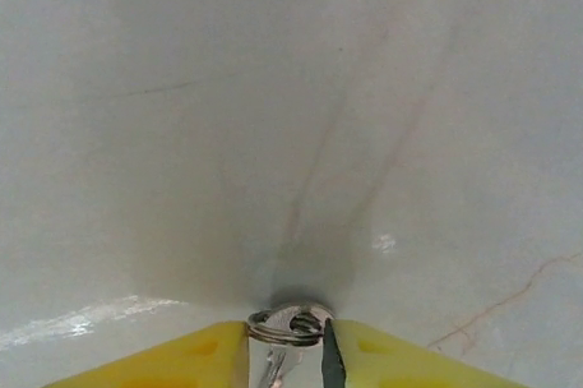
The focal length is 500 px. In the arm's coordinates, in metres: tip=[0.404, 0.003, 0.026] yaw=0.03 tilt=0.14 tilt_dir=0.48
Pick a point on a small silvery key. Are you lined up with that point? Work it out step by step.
Small silvery key: at (277, 369)
Where the gripper would land: (286, 329)
Gap right in the image ≈ -0.001 m
Gap up in the image ≈ -0.013 m
Image right, in the arm's axes = (cos(yaw), sin(yaw)) = (cos(0.03), sin(0.03)) = (1.000, 0.030)
Image up, in the arm's axes = (-sin(yaw), cos(yaw)) = (-0.030, 1.000)
Move = gap right * image right + gap up * image up = -0.001 * (1.000, 0.030) + (-0.013) * (-0.030, 1.000) = (-0.001, -0.013) m
New position = tip + move = (0.404, 0.003) + (-0.001, -0.013) = (0.403, -0.010) m
Length of the move = sqrt((-0.001)^2 + (-0.013)^2) = 0.013 m
Lined up (within 0.02 m)? 0.013 < 0.02, so yes
